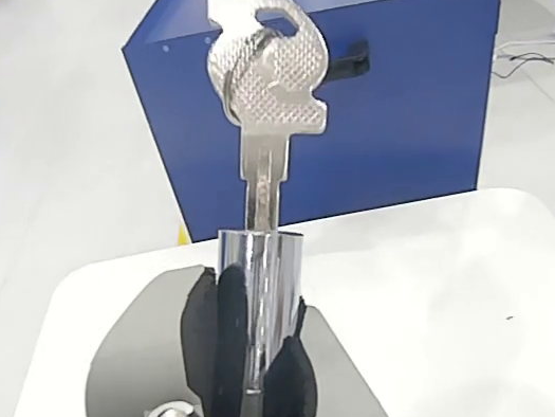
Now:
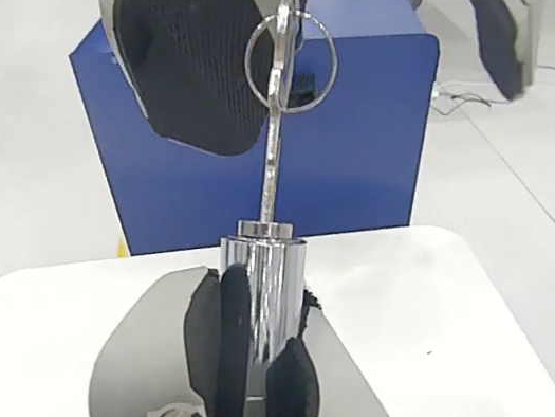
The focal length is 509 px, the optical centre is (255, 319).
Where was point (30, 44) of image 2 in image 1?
[80, 54]
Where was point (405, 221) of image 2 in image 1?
[473, 185]
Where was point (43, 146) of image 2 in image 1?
[100, 150]
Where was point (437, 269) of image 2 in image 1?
[510, 232]
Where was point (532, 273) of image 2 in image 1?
out of view
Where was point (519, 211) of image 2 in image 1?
out of view
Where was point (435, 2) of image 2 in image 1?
out of view
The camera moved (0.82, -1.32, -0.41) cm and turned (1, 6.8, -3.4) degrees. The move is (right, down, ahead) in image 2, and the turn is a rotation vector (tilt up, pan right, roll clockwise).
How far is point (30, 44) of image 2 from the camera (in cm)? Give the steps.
Same point in image 1: (80, 54)
Lens distortion: too large to triangulate
Depth by eye ≈ 298.2 cm
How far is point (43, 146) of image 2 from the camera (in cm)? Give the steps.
Same point in image 1: (100, 150)
Lens distortion: small
With the camera's turn undone = (100, 150) rotated by (-1, -6.8, 3.4) degrees = (43, 142)
Shift in y = 142 - 146 = -4 px, too small to triangulate
Depth by eye ≈ 213.3 cm
